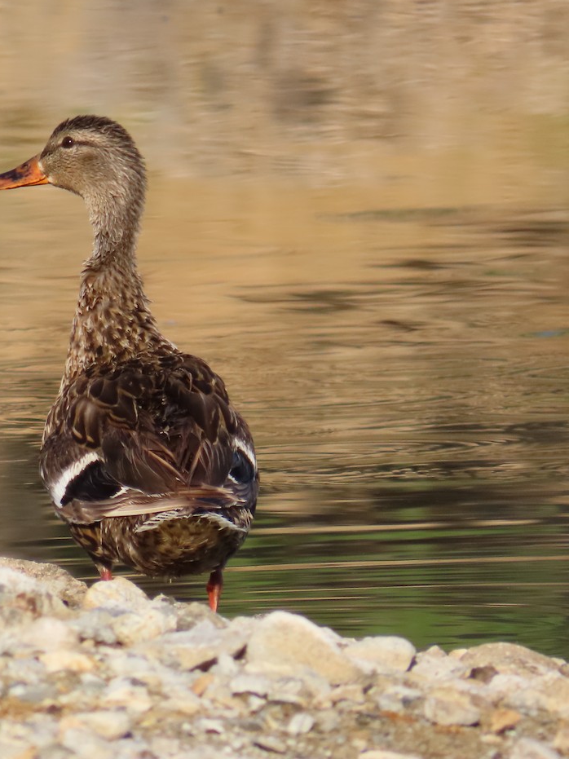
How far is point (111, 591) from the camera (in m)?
12.461
